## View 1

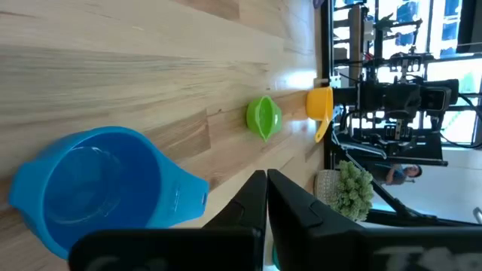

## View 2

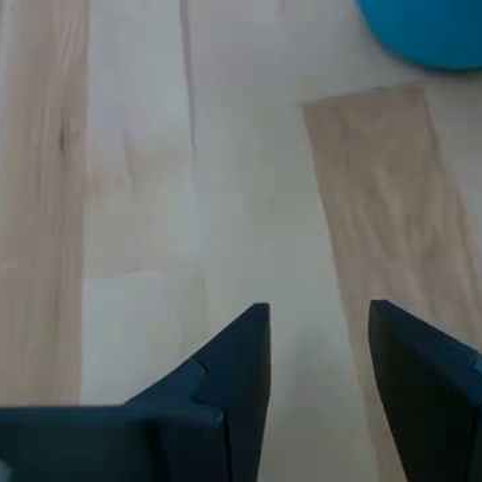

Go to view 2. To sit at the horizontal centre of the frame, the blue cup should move left.
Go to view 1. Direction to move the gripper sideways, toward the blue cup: left.
